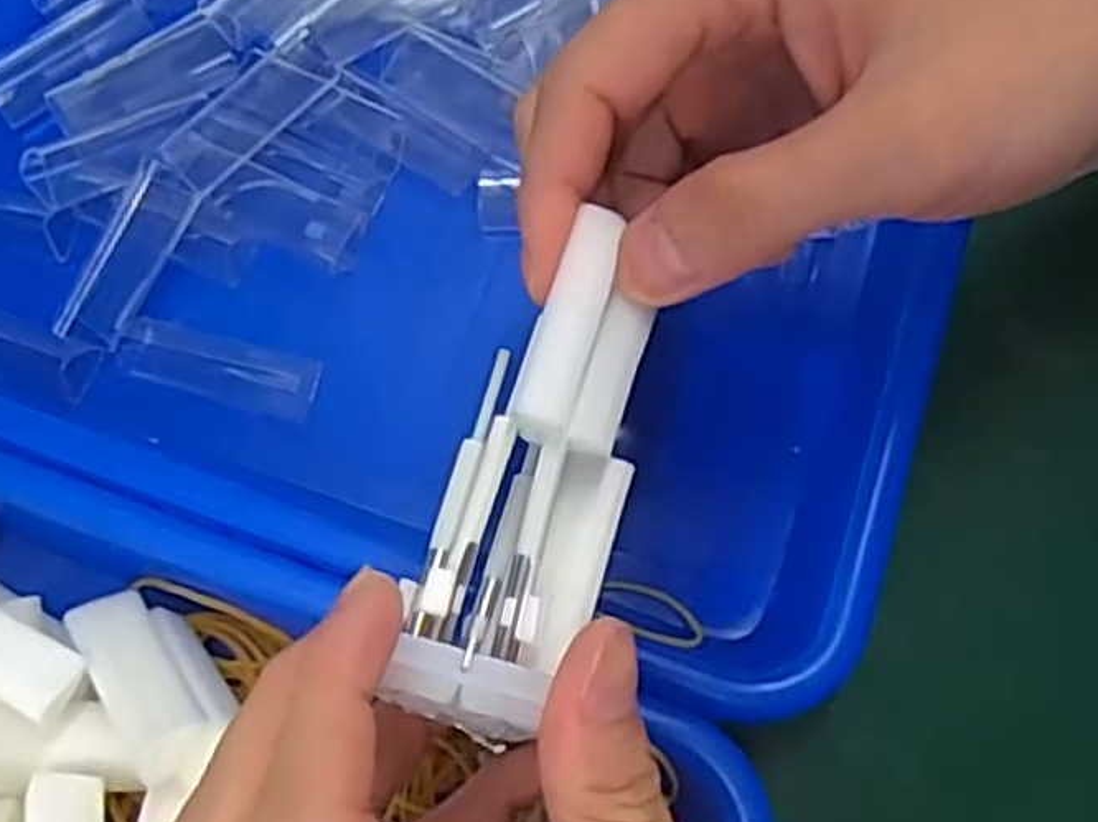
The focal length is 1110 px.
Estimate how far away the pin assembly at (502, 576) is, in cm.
20.5
